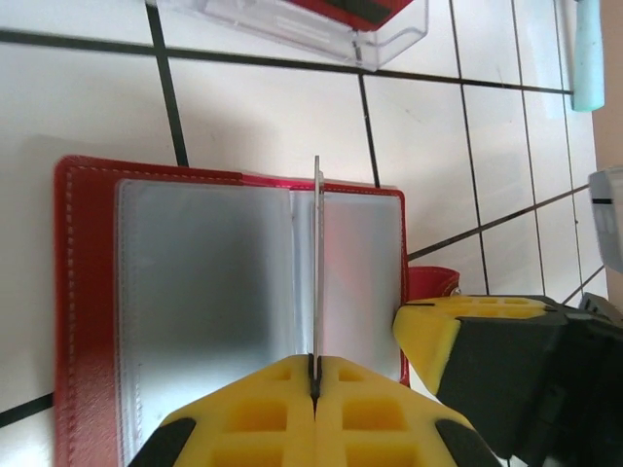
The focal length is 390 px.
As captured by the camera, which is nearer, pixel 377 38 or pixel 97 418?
pixel 97 418

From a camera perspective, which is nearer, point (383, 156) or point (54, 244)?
point (54, 244)

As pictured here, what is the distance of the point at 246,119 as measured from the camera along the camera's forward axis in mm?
150

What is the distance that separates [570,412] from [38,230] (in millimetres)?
187

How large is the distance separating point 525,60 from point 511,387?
288mm

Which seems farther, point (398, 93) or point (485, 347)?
point (398, 93)

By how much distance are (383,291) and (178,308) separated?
4.09 inches

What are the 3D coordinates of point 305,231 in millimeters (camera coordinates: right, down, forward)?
(-2, -2, 161)

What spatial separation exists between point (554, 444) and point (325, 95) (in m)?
0.17

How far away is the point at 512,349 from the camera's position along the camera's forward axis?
0.479ft

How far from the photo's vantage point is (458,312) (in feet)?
0.55

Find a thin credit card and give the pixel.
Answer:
(317,253)

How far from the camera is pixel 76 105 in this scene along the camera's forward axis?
0.11m

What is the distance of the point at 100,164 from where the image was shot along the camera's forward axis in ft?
0.36

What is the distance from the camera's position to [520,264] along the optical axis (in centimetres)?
30.4

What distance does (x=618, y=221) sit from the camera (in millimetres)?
150

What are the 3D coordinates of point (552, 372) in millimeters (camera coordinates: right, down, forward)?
(90, 50, 141)

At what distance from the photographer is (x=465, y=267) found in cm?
25.1
